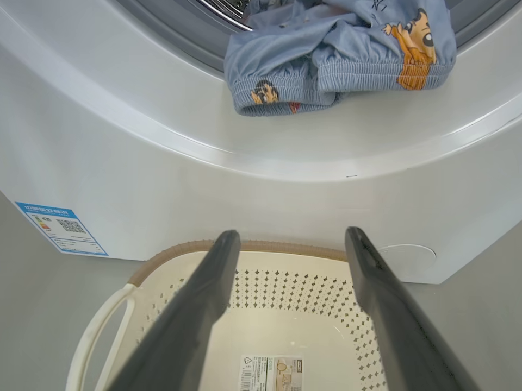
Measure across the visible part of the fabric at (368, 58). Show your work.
Physical span ≈ 13.9 cm
Opposite edges: (225, 58), (455, 58)
Span in the image = 455 - 225 = 230 px
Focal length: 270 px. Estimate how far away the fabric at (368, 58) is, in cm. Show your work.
Depth = focal length × physical span / span in the image = 270 × 13.9 / 230 = 16.3 cm
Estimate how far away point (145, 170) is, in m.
0.238
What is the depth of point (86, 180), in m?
0.246
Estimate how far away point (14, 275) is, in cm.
33.9
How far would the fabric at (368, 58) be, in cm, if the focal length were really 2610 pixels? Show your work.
Depth = focal length × physical span / span in the image = 2610 × 13.9 / 230 = 157.7 cm
